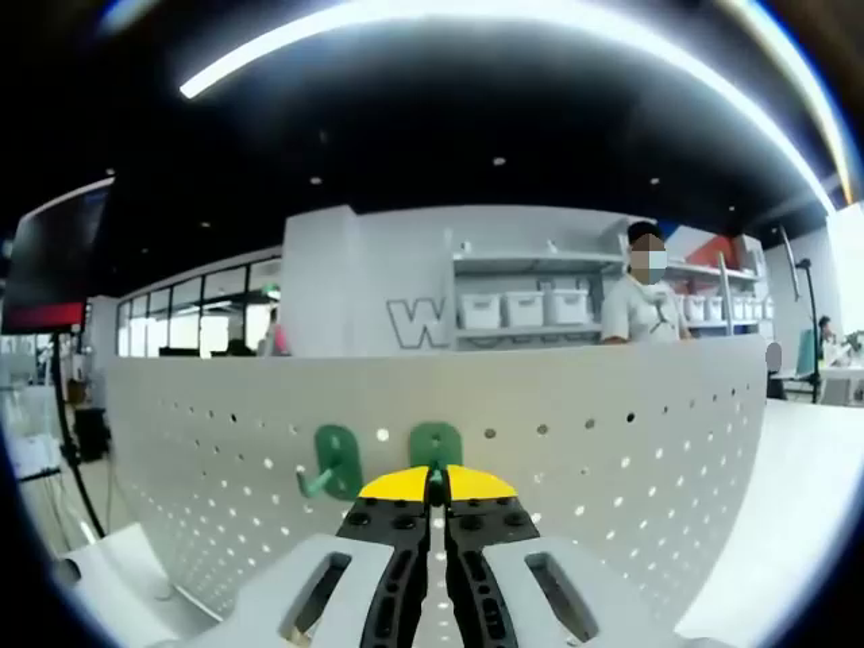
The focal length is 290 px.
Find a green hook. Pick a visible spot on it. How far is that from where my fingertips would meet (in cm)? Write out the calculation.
Where the fingertips would meet: at (460, 450), depth: about 12.8 cm
Green hook: at (438, 443), depth: about 12.8 cm
Ahead = object depth - fingertip depth = 12.8 - 12.8 = 0.0 cm
Right of the fingertips: about -1.1 cm
Down from the fingertips: about -0.4 cm
Distance = sqrt(ahead^2 + right^2 + down^2) = sqrt(0.0^2 + (-1.1)^2 + (-0.4)^2) = 1.2 cm
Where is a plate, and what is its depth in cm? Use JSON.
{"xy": [608, 446], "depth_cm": 12.2}
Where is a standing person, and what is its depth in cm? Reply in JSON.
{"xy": [648, 304], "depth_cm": 106.8}
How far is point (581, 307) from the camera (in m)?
1.954
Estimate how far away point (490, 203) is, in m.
2.703
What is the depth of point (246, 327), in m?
3.249
